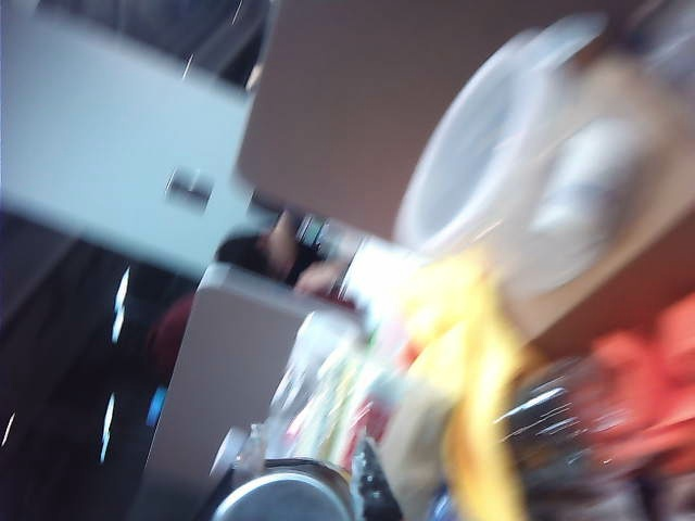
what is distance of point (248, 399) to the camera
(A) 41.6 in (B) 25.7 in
(A)
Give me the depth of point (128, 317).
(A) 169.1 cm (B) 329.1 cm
(B)
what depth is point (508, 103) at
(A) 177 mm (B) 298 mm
(B)
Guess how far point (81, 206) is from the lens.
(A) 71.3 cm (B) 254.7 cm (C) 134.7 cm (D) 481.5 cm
(B)
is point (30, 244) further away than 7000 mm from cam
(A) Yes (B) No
(B)
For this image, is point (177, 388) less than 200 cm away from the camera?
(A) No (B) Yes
(B)
